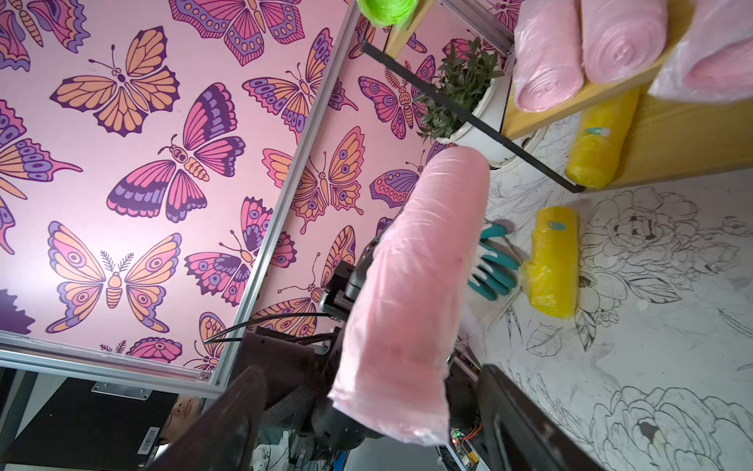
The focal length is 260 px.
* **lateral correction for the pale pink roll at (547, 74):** right
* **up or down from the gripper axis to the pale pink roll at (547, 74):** up
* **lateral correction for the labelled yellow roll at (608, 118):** right
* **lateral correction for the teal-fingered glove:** right
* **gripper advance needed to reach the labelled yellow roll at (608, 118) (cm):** 30
